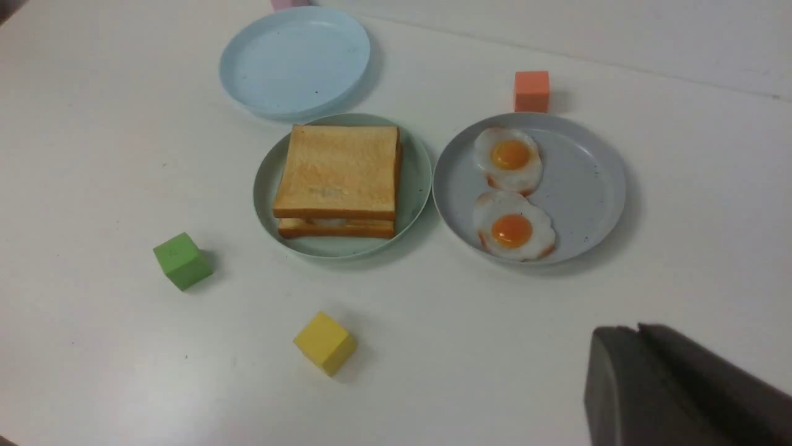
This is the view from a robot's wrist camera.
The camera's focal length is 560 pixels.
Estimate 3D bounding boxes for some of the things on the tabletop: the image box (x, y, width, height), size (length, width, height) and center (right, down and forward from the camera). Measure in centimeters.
1. yellow cube: [294, 312, 63, 65]; [3.7, 3.7, 3.6]; [-6.0, 10.8, 48.9] cm
2. green cube: [153, 233, 60, 58]; [3.6, 3.6, 3.6]; [-20.4, 3.9, 55.1] cm
3. orange block: [514, 71, 36, 42]; [3.6, 3.4, 3.6]; [14.8, -14.1, 62.0] cm

